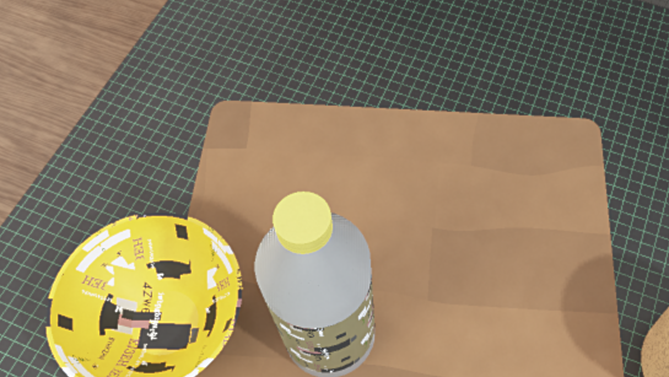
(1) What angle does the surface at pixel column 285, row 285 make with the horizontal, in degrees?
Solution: 61 deg
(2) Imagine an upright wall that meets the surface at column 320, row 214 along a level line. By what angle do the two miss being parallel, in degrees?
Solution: 90 deg
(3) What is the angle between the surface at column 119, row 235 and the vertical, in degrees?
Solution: 27 deg
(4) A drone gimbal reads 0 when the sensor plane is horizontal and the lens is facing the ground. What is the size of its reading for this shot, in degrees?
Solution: 29 deg
